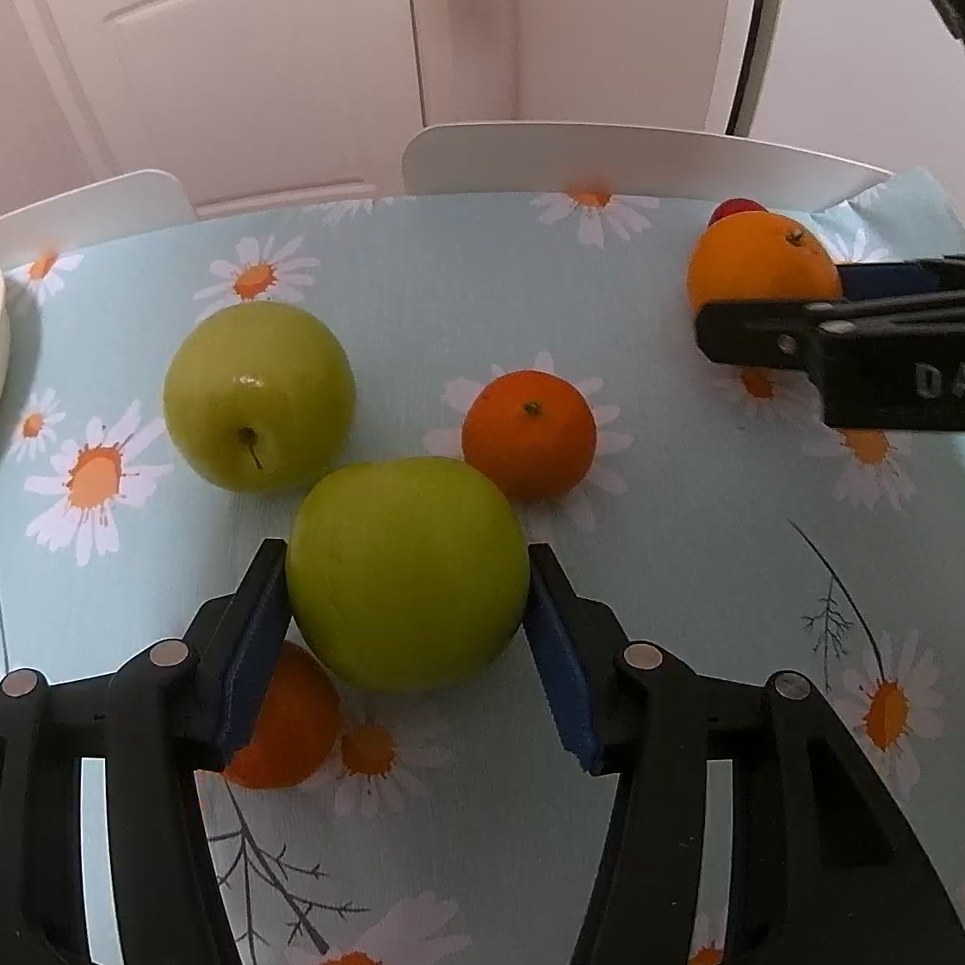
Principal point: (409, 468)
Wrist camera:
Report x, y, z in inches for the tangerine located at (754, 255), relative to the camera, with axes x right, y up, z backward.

(4.3, 2.0, -5.4)

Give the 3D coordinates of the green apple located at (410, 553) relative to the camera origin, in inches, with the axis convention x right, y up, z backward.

(0.0, -0.9, -3.5)

